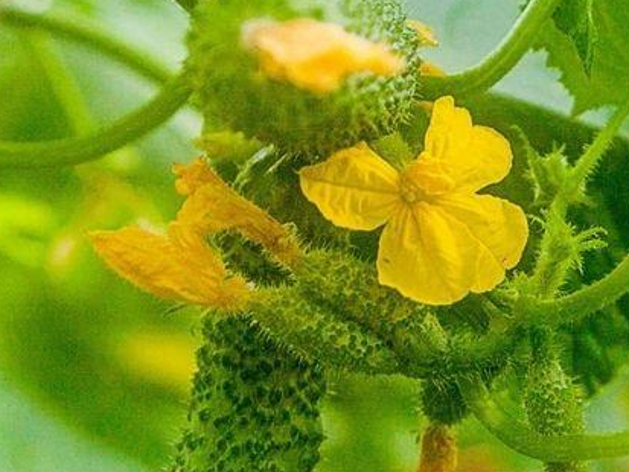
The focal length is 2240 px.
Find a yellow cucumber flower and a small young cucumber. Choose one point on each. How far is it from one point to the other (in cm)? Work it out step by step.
Yellow cucumber flower: at (428, 209), depth ≈ 43.3 cm
Small young cucumber: at (235, 465), depth ≈ 45.4 cm
Offset across the image ≈ 6.5 cm
Depth offset = 45.4 - 43.3 = 2.1 cm
Straight-line distance = √(offset across the image² + depth offset²) = √(6.5² + 2.1²) = 6.8 cm
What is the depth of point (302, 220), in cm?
45.8
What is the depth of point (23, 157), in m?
0.504
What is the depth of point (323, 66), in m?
0.393
